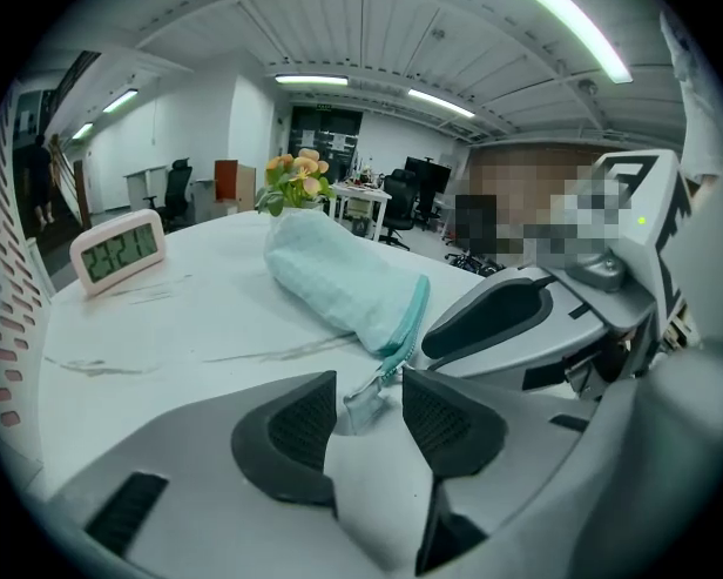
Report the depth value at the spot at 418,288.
19.7 centimetres
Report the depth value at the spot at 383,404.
10.3 centimetres
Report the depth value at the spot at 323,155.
366.2 centimetres
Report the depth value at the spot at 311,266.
16.4 centimetres
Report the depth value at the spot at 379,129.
324.2 centimetres
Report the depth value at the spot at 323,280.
15.4 centimetres
